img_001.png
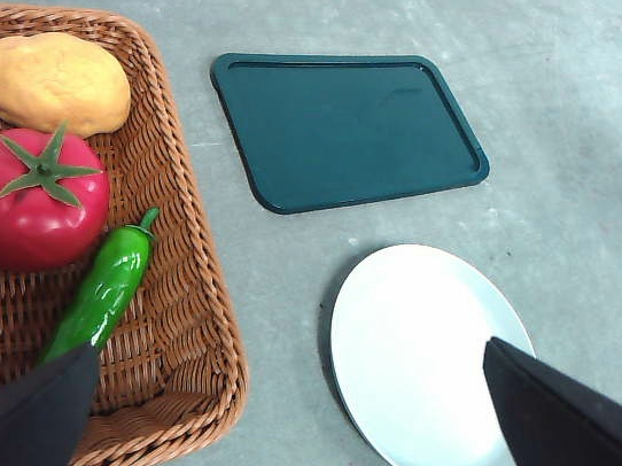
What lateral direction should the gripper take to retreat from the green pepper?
right
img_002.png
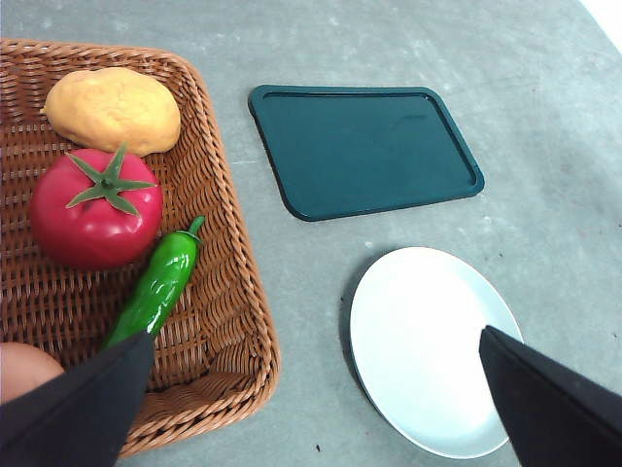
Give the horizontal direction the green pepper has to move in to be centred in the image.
right
